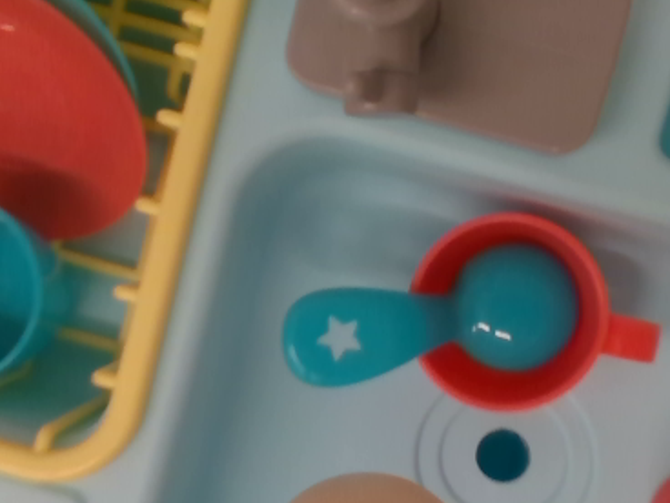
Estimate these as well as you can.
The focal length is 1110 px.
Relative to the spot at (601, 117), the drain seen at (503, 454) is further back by 2.6 inches.
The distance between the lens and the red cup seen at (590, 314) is 13.0 inches.
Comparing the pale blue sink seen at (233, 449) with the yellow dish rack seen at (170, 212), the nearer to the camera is the yellow dish rack.
